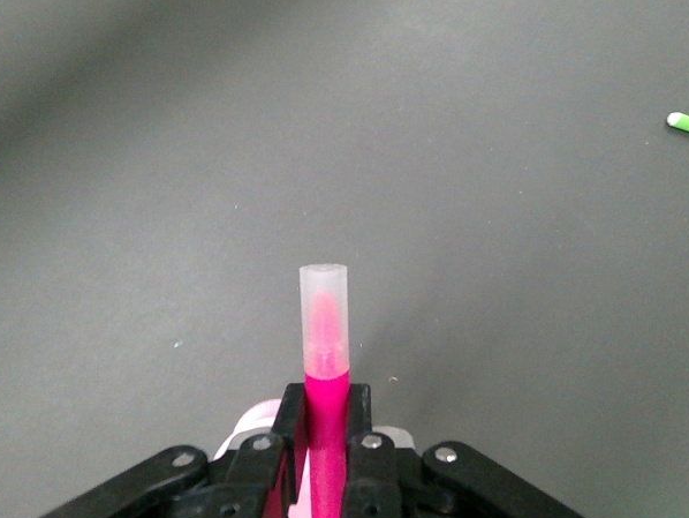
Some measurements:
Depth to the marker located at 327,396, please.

14.7 cm from the camera.

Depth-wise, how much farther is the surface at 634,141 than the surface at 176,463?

Something like 39.1 cm.

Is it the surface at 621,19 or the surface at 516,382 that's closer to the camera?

Going with the surface at 516,382.

